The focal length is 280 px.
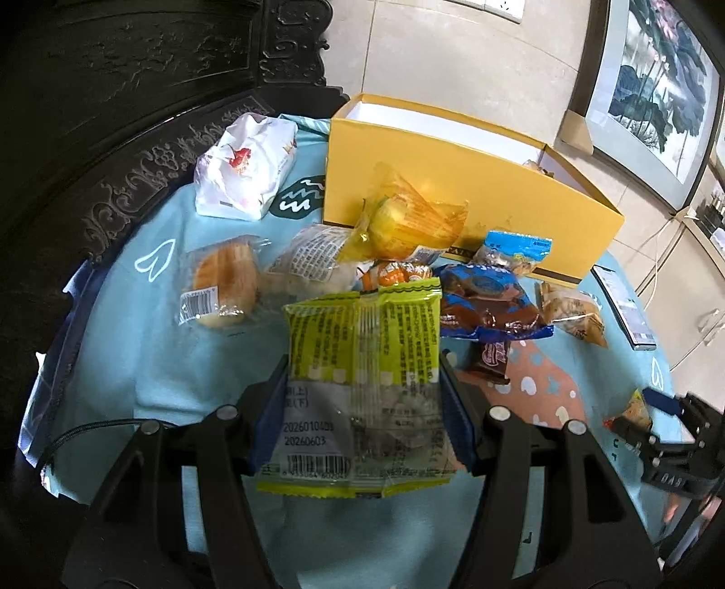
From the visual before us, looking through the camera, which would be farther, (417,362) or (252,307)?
(252,307)

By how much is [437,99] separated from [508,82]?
173mm

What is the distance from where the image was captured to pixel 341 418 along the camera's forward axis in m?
0.09

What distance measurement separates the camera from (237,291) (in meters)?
0.17

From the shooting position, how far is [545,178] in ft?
0.64

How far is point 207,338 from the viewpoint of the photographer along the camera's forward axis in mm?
177

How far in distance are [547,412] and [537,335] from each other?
2.87 inches

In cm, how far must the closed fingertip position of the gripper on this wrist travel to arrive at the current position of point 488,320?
9.8

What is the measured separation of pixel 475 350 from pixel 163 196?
326mm

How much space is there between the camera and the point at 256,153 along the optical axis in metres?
0.28

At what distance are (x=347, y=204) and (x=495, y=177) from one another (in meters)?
0.14

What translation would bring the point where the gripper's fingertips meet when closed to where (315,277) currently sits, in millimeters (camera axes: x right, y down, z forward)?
(-32, -43, 64)

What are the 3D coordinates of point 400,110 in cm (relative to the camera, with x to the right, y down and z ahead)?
(5.9, -27.3, 36.0)

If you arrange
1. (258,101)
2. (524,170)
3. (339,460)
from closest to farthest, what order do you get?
(339,460)
(524,170)
(258,101)

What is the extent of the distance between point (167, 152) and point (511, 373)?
0.41 meters

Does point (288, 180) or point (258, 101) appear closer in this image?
point (288, 180)

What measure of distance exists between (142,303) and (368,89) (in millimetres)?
565

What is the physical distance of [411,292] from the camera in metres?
0.11

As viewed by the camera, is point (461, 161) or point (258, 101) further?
point (258, 101)

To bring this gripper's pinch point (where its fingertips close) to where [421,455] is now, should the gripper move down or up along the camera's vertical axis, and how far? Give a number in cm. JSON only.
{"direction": "down", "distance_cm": 2.5}

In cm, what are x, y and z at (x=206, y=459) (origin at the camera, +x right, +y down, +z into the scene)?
(-3.9, 4.3, 5.3)

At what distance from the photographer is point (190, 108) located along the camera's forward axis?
0.26 meters

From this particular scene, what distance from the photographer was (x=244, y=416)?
74 mm

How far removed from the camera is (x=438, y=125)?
368 millimetres

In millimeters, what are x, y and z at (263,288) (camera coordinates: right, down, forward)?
(-72, -1, 198)

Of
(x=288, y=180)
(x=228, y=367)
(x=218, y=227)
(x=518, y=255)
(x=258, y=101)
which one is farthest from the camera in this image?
(x=258, y=101)

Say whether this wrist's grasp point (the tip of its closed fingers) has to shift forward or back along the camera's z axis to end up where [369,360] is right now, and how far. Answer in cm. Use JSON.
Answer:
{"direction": "back", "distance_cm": 2.8}
